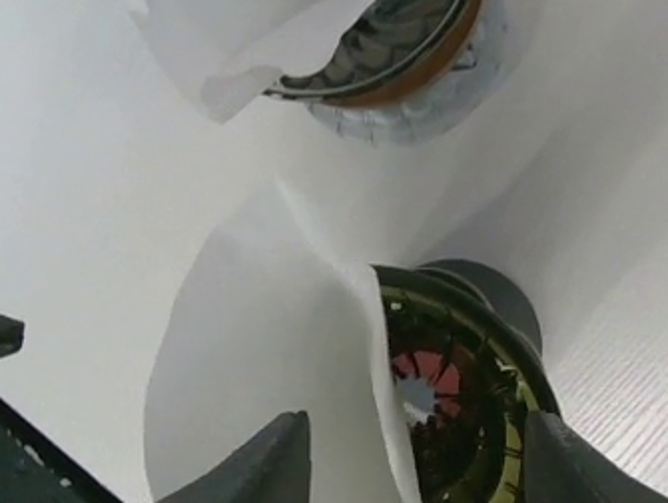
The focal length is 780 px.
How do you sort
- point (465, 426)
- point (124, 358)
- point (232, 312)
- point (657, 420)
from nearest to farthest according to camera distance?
point (232, 312)
point (465, 426)
point (657, 420)
point (124, 358)

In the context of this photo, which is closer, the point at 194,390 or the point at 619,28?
the point at 194,390

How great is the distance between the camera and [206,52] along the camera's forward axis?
0.243 m

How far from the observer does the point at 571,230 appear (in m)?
0.383

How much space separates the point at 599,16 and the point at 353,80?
18.6 cm

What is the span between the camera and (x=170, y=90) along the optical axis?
438mm

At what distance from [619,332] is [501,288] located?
0.064m

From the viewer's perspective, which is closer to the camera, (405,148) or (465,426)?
(465,426)

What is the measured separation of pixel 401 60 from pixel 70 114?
26.5 cm

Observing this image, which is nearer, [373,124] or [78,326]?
[373,124]

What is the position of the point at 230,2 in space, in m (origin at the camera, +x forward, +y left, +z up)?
(0.256, 0.031, 0.076)

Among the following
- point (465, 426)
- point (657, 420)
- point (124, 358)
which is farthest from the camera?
point (124, 358)

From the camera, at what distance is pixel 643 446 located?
376 mm

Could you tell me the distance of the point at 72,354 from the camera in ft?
1.510

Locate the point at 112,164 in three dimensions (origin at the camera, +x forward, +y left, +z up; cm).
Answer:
(44.8, 11.9, 4.6)

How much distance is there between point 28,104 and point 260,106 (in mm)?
134

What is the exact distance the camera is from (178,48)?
0.238 m

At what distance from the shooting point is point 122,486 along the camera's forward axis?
45.6 centimetres

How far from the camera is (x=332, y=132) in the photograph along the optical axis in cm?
41.4

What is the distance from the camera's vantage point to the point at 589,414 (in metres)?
0.383

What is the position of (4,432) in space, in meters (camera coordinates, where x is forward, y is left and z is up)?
(0.473, 0.193, -0.107)

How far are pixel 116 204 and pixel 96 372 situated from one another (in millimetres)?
96

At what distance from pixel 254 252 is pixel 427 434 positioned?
123mm
